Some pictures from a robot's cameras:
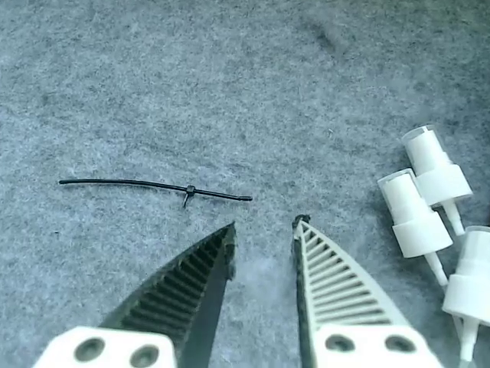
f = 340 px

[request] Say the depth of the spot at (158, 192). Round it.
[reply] 8in.
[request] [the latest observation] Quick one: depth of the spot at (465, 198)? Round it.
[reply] 7in.
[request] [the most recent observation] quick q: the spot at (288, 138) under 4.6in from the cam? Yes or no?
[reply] No.
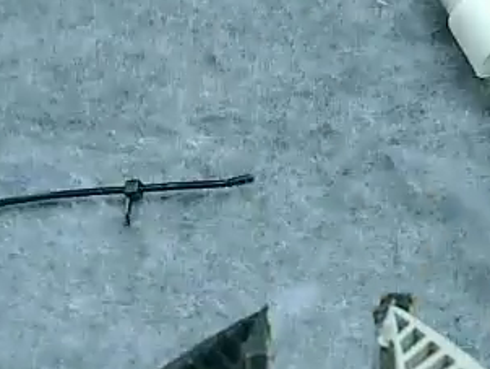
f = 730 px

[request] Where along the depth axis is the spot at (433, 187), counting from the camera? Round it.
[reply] 8in.
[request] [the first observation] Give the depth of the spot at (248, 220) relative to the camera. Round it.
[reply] 7in.
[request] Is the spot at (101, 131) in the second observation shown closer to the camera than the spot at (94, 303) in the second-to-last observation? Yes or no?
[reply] No.
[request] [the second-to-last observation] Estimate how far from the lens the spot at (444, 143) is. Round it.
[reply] 8in.
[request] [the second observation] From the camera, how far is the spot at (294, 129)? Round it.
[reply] 8in.
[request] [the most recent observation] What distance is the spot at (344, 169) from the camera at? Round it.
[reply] 8in.
